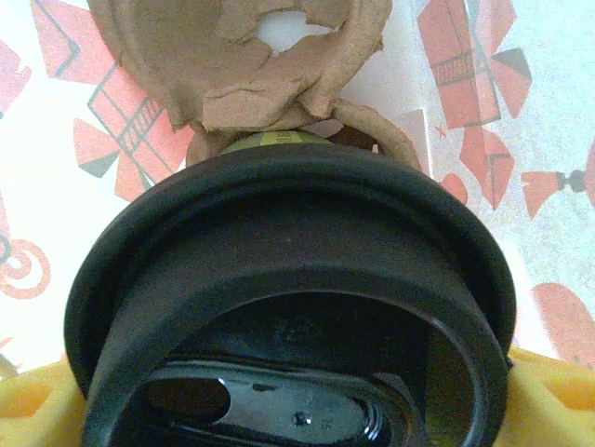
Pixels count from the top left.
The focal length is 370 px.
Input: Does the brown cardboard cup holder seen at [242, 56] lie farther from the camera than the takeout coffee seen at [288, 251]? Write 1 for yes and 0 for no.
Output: 1
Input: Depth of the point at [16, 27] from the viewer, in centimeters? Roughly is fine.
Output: About 16 centimeters.
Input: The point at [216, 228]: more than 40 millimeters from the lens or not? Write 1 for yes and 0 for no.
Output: 1
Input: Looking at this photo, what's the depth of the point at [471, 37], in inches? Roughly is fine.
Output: About 6 inches.
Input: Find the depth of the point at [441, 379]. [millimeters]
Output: About 75 millimeters.
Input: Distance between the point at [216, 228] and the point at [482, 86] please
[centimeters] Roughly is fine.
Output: About 16 centimeters.
